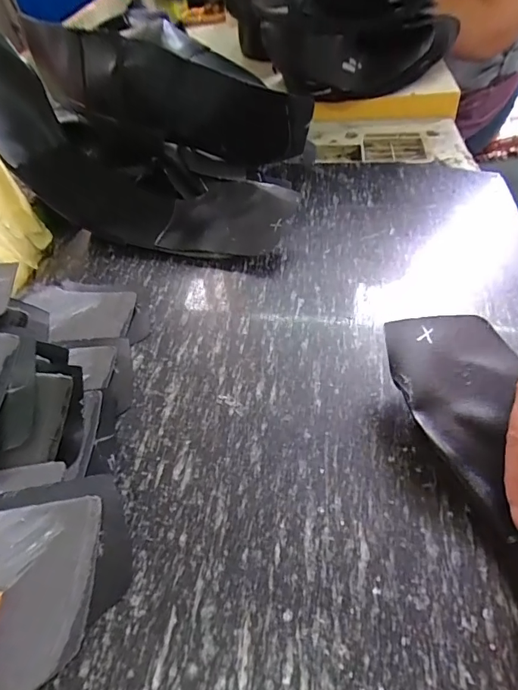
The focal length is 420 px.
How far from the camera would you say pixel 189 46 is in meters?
0.439

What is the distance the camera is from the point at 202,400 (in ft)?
0.844

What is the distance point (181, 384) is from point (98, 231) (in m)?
0.186

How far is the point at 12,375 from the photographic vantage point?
21.2 cm

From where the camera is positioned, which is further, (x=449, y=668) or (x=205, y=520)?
(x=205, y=520)

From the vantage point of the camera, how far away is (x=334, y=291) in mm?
310

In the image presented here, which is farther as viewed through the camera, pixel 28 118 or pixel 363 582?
pixel 28 118

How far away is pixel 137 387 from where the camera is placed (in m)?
0.268

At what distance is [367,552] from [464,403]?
0.091 m

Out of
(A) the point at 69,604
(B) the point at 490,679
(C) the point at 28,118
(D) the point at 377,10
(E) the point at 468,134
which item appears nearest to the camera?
(B) the point at 490,679

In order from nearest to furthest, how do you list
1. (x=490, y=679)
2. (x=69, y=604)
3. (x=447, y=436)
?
(x=490, y=679) → (x=69, y=604) → (x=447, y=436)

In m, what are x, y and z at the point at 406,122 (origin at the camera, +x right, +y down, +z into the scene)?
(0.187, -0.282, 0.532)

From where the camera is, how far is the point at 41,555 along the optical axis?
196 mm

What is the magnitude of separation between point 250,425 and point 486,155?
41.18 inches

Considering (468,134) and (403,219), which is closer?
(403,219)

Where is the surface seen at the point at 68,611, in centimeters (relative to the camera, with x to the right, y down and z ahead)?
(-8.4, 11.8, 18.6)

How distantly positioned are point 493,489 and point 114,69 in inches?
16.14

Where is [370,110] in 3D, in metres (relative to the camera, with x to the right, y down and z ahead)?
(0.143, -0.303, 0.542)

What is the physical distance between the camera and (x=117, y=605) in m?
0.189

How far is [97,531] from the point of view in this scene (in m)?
0.207

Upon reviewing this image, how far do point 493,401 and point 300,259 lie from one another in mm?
179

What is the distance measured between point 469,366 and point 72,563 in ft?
0.734

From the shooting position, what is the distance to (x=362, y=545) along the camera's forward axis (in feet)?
0.649
